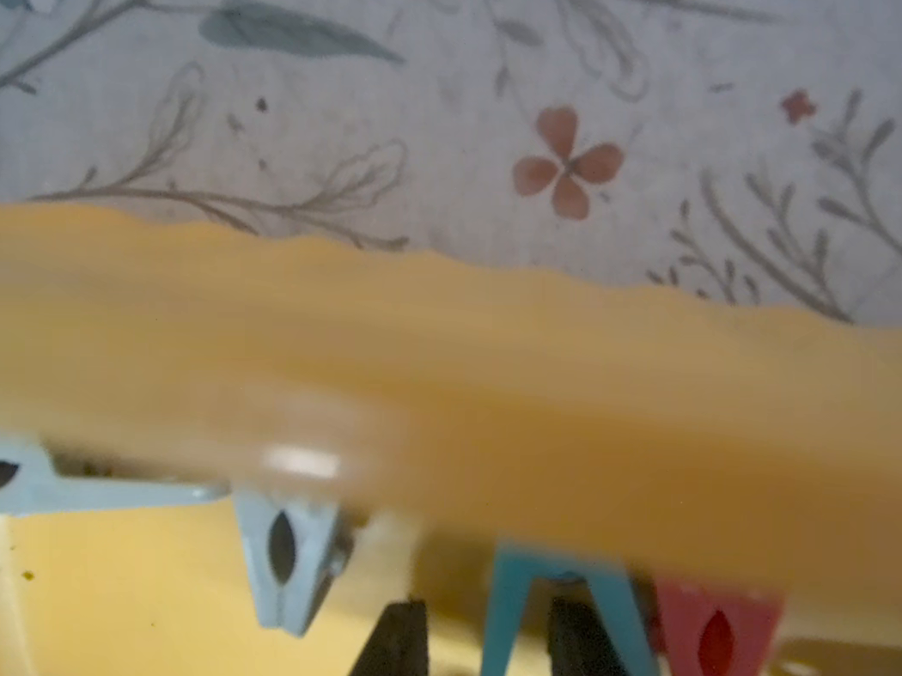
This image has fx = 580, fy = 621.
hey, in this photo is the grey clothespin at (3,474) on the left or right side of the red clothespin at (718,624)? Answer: left
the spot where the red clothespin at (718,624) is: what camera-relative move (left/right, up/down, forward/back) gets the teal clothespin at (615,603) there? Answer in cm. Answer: 1.6 centimeters to the right, then 0.3 centimeters down, then 0.0 centimeters forward
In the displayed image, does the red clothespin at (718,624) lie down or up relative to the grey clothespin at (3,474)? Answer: down
